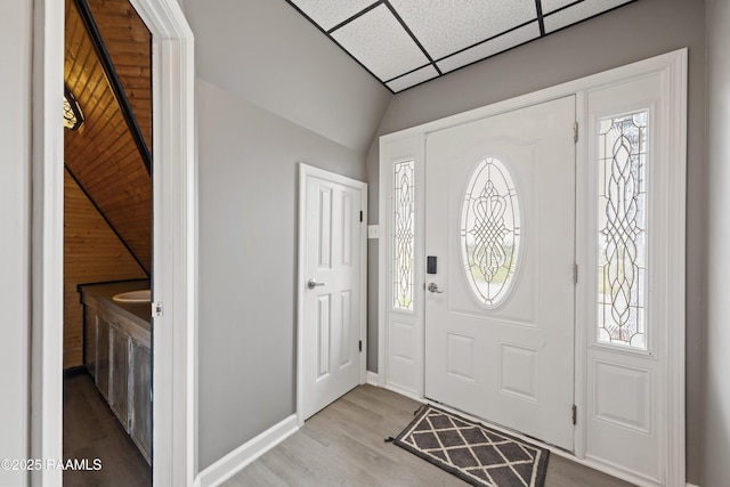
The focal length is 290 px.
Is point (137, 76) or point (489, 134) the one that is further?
point (489, 134)

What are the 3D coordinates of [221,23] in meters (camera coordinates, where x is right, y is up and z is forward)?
(-0.70, 1.08, 1.43)

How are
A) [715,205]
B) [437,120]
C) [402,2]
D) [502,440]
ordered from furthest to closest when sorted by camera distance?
[437,120] > [502,440] > [402,2] > [715,205]

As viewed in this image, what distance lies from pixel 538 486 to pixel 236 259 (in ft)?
6.85

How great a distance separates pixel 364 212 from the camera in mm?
2730

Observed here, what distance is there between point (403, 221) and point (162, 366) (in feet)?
6.36

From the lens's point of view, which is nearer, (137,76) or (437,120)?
(137,76)

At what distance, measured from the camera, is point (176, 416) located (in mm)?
1326

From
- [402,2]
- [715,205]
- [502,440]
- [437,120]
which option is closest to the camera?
[715,205]

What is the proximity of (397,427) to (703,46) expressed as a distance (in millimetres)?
2811

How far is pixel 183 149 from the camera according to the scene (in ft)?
4.33

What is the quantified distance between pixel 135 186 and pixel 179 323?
1.42 meters

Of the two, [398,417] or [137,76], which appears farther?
[398,417]

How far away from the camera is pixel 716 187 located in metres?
1.33

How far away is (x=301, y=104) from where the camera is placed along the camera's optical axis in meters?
2.01

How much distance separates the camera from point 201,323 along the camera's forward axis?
1.52 metres

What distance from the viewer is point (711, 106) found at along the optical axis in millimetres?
1391

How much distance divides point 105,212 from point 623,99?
410 centimetres

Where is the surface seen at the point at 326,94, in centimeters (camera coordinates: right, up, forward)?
(-28, 109, 212)

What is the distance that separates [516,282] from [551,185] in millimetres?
675

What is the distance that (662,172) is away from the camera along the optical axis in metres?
1.55

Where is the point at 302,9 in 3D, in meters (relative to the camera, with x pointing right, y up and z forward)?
(-0.35, 1.33, 1.65)

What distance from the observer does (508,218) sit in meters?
2.05
